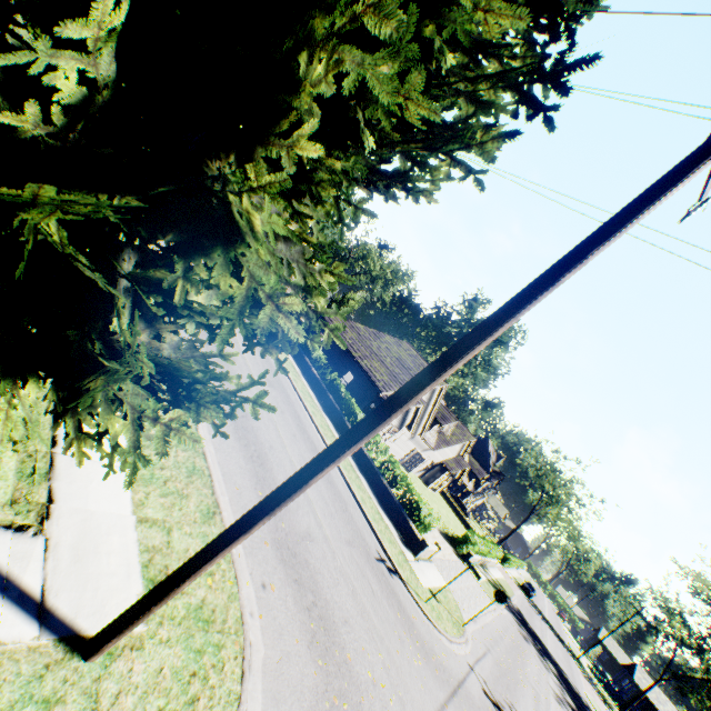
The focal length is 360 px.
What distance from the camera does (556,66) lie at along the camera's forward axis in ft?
10.7

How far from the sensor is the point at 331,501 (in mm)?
12688

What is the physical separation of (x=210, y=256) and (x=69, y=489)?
4043 millimetres

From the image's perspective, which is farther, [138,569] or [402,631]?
[402,631]

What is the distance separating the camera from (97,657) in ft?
12.0

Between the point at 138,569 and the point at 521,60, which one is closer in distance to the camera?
the point at 521,60

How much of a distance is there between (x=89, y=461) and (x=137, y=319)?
14.3ft

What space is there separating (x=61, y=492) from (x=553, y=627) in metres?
73.2

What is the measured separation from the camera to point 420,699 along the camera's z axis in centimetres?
862

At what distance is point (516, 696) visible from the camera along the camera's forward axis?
596 inches

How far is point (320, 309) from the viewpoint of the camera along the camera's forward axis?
3.88 m

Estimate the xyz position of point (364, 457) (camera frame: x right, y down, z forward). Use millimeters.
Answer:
(523, 5634, 19703)

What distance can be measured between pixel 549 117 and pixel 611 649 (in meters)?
113

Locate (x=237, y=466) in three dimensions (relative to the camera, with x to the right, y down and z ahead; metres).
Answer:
(-2.98, 2.79, 8.96)

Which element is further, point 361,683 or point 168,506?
point 361,683

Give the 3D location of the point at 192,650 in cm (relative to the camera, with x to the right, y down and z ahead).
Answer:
(-212, 385, 464)

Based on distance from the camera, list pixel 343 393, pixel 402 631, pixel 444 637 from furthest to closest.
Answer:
1. pixel 343 393
2. pixel 444 637
3. pixel 402 631

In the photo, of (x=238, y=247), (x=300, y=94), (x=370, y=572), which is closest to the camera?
(x=300, y=94)

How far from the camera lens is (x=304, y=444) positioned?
47.6 feet

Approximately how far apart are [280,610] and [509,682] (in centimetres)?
1551

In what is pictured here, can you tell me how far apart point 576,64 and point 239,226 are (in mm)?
3358

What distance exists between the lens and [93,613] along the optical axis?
399 centimetres

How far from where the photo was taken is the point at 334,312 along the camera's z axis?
13.0 feet
